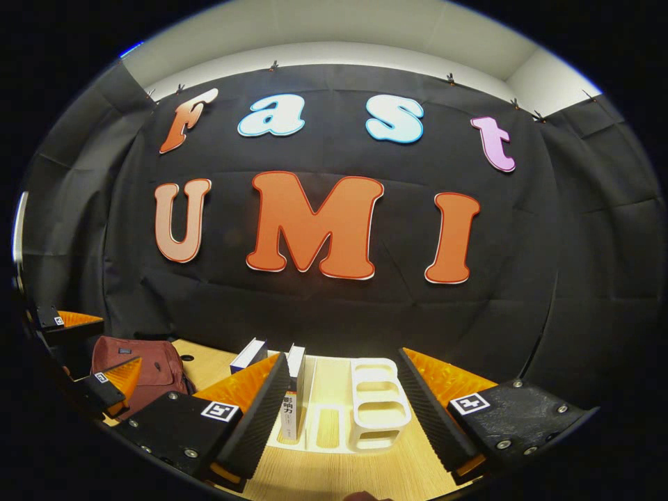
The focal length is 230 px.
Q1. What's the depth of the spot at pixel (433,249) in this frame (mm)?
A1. 582 millimeters

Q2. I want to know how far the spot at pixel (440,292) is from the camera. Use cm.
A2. 60.2 centimeters

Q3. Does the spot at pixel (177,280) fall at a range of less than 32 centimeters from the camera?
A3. no

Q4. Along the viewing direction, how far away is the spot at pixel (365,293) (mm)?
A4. 610 millimeters

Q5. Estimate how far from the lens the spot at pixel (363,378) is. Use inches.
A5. 15.4 inches

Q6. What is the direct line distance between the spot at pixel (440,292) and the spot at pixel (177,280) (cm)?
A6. 87.2 centimeters

